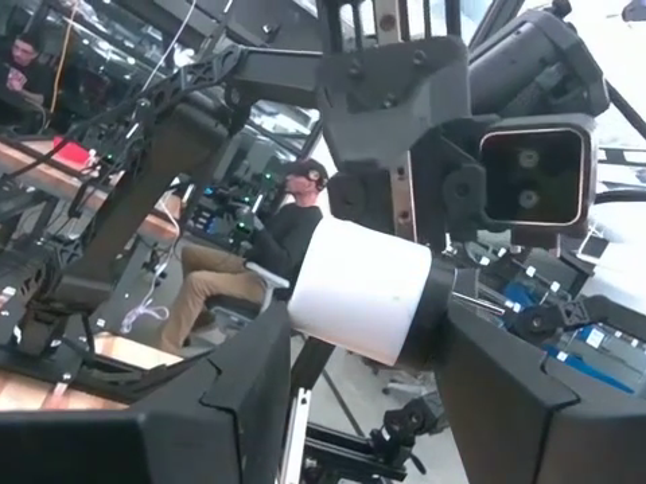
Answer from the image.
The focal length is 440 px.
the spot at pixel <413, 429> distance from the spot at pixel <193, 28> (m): 4.233
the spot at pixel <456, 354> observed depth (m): 0.088
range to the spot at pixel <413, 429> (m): 0.747
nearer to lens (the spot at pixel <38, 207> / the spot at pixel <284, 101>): spot at pixel <284, 101>
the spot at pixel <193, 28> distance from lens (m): 4.032
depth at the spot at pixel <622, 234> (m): 3.939
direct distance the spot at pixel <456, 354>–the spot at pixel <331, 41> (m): 0.155
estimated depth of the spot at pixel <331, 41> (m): 0.192
